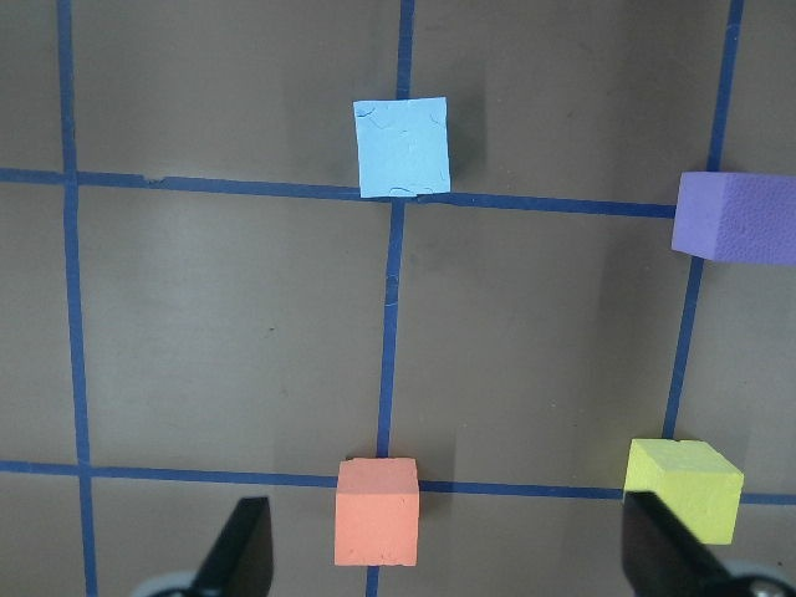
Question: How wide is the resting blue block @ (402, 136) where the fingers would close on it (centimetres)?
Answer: 5.7 centimetres

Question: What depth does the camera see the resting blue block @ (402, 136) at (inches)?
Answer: 14.6 inches

